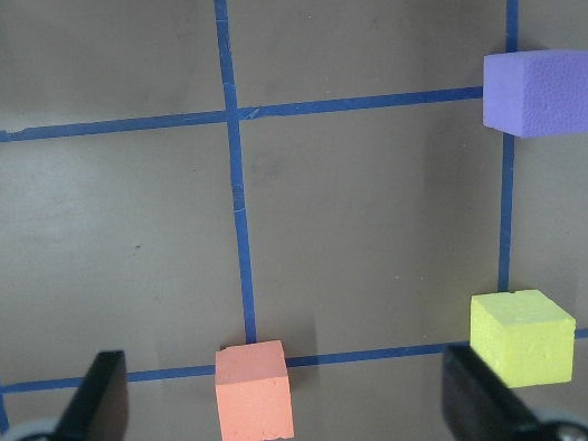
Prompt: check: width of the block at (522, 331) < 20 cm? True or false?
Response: true

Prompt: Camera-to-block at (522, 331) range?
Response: 42.3 cm

